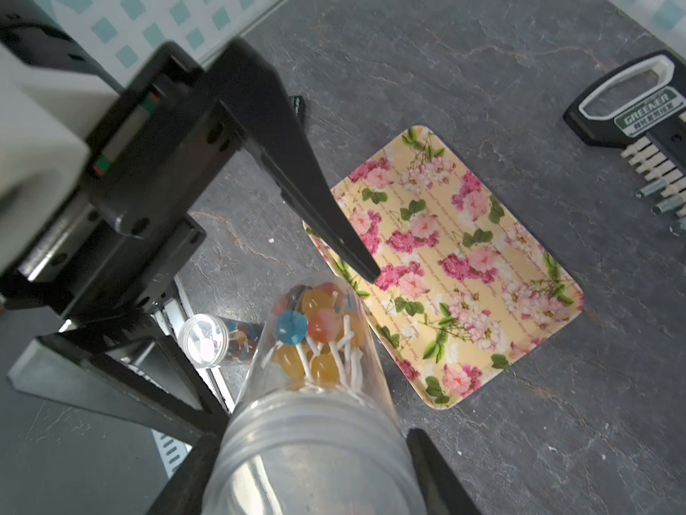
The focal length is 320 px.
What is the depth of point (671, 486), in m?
0.324
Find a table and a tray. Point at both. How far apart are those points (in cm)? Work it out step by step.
Table: at (596, 447), depth ≈ 34.3 cm
Tray: at (472, 259), depth ≈ 40.3 cm
Difference in the image plane ≈ 21.7 cm
Depth difference = 40.3 - 34.3 = 6.0 cm
Total distance = √(difference in the image plane² + depth difference²) = √(21.7² + 6.0²) = 22.5 cm
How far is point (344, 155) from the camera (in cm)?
47.9
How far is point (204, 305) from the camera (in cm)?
48.3
